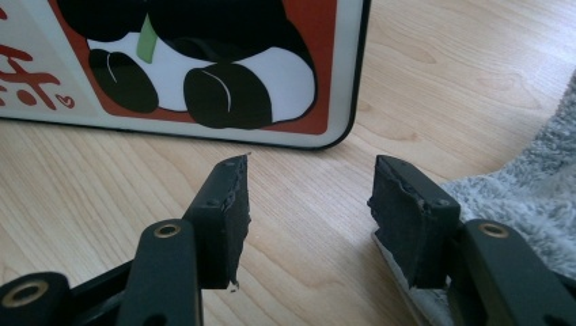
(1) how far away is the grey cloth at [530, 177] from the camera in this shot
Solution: 13.5 centimetres.
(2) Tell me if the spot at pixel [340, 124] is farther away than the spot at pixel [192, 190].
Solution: No.
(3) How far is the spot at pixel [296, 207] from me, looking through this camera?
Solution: 17.0 centimetres.
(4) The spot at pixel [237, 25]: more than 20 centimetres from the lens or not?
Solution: No.
